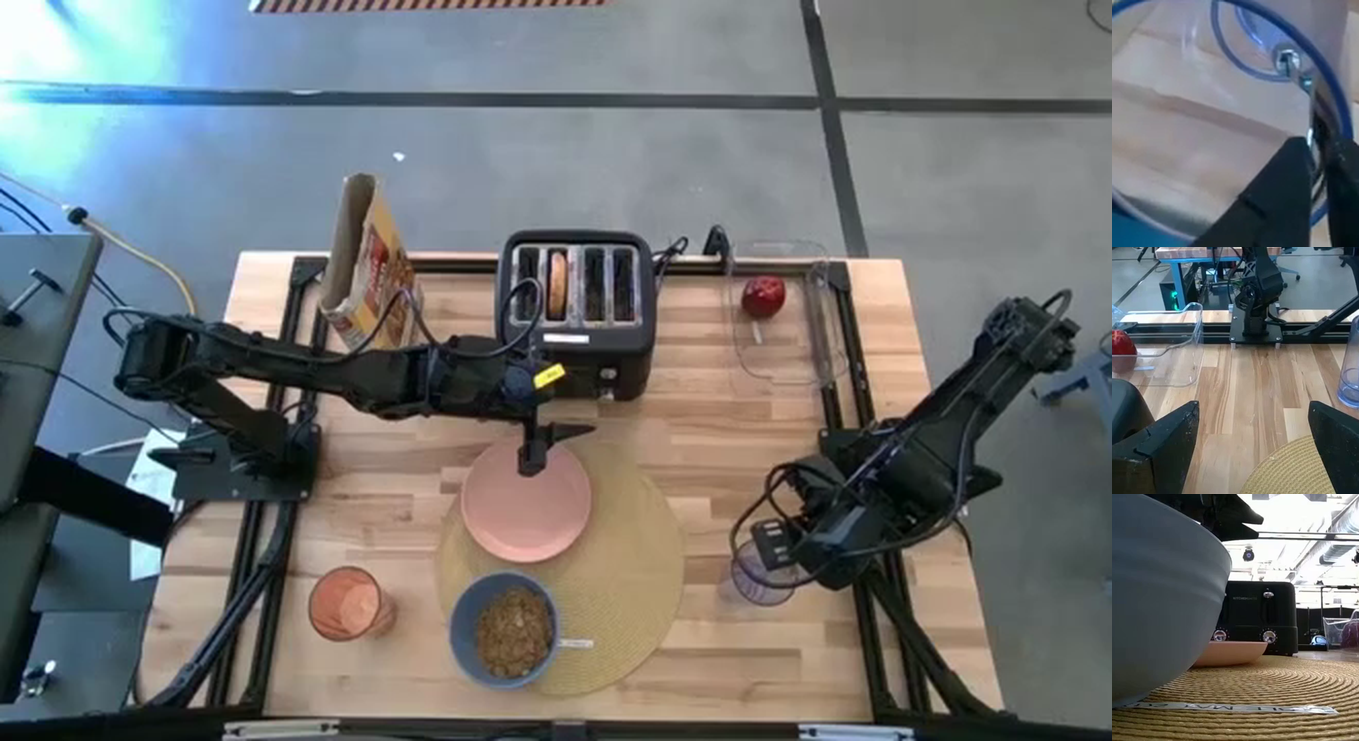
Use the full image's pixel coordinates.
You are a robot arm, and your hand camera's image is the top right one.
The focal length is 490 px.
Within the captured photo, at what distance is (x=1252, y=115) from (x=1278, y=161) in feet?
0.731

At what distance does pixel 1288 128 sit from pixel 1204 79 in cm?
6.2

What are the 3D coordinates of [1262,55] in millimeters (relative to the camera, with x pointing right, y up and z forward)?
(16, 41, 289)

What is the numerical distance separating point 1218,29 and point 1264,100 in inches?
2.08

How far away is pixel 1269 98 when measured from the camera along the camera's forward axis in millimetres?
304

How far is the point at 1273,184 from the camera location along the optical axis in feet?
0.265

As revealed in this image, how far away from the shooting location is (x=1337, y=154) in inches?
3.68

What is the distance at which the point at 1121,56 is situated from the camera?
12.60 inches

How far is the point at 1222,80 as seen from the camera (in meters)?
0.307

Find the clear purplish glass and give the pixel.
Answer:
(1208, 95)

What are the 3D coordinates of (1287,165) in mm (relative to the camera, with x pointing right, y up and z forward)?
(10, -7, 89)

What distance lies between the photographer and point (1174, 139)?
0.337 metres

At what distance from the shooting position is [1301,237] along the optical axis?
2.56 inches

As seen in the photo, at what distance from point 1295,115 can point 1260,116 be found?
0.074 feet

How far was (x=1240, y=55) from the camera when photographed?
294 millimetres
